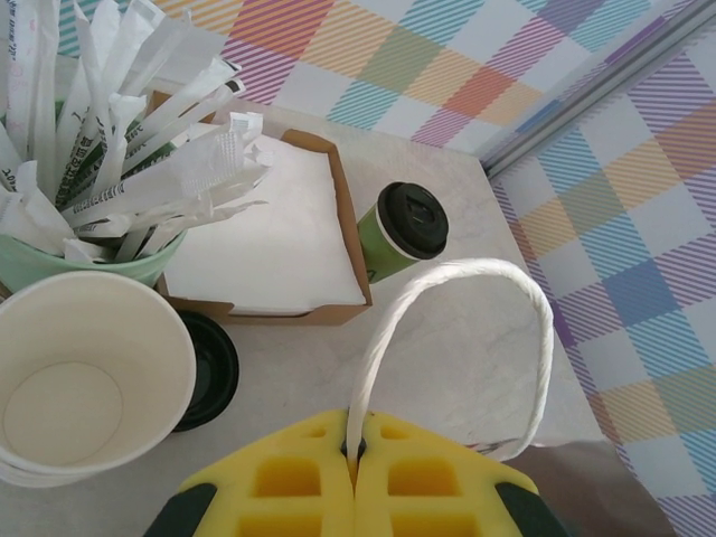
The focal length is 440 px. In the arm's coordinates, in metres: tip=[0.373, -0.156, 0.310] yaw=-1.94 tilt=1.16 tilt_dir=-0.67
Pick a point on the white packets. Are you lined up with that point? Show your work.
White packets: pixel (169, 168)
Going straight down, the gripper lands at: (101, 531)
Gap right in the image ≈ -0.050 m (measured in the arm's xy plane; from this camera angle, the point appears right of the landing spot)
Gap up in the image ≈ 0.073 m
Image right, in the arm's axes = (cos(yaw), sin(yaw)) = (cos(-1.94), sin(-1.94)) = (-0.361, -0.933)
Image up, in the arm's axes = (-sin(yaw), cos(yaw)) = (0.933, -0.361)
Move = gap right × image right + gap up × image up = -0.050 × (-0.361, -0.933) + 0.073 × (0.933, -0.361) = (0.086, 0.020) m
New position = tip + move = (0.373, -0.156) + (0.086, 0.020) = (0.459, -0.136) m
Distance to move = √(0.086² + 0.020²) = 0.088 m
Lined up (within 0.02 m)? 0.088 ≥ 0.02, so no
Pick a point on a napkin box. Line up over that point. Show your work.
Napkin box: pixel (347, 223)
Going straight down, the gripper lands at: (101, 531)
Gap right in the image ≈ 0.151 m
Gap up in the image ≈ 0.299 m
Image right, in the arm's axes = (cos(yaw), sin(yaw)) = (cos(-1.94), sin(-1.94)) = (-0.361, -0.933)
Image up, in the arm's axes = (-sin(yaw), cos(yaw)) = (0.933, -0.361)
Move = gap right × image right + gap up × image up = 0.151 × (-0.361, -0.933) + 0.299 × (0.933, -0.361) = (0.224, -0.249) m
New position = tip + move = (0.373, -0.156) + (0.224, -0.249) = (0.597, -0.405) m
Distance to move = √(0.224² + (-0.249)²) = 0.335 m
Lined up before moving (within 0.02 m)? 0.335 ≥ 0.02, so no
